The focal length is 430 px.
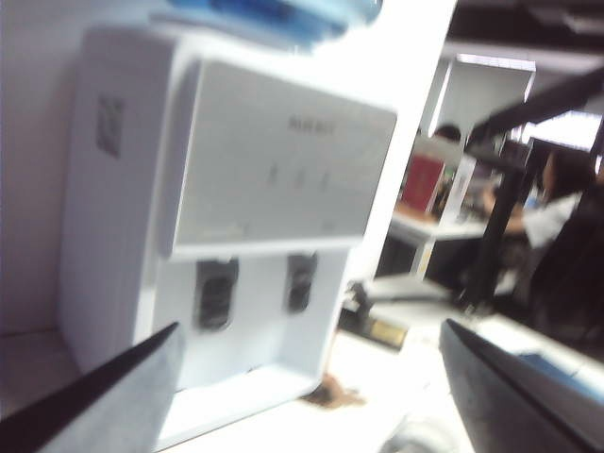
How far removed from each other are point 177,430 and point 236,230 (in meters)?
0.234

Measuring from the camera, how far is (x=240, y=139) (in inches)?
13.79

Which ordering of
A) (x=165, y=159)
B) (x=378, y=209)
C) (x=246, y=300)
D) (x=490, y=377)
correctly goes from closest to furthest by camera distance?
(x=490, y=377), (x=165, y=159), (x=246, y=300), (x=378, y=209)

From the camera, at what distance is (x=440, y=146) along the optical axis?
189.9 cm

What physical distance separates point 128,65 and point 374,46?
543mm

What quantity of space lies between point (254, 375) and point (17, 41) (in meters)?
0.463

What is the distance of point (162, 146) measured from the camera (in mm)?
312

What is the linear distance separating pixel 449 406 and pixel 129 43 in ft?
1.926

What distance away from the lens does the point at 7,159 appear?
0.483 m

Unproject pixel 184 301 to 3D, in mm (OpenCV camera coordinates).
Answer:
(-121, 71, 413)

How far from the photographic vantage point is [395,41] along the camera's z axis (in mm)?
819

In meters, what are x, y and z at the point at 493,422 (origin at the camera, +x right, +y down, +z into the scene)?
(0.039, 0.042, 0.092)

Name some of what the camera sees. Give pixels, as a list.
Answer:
- water dispenser [123, 236]

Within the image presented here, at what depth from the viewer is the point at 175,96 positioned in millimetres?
304

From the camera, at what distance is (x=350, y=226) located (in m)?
0.484

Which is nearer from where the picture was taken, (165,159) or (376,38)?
(165,159)

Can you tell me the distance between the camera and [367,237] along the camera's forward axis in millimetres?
976

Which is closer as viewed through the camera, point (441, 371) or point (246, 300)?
point (246, 300)
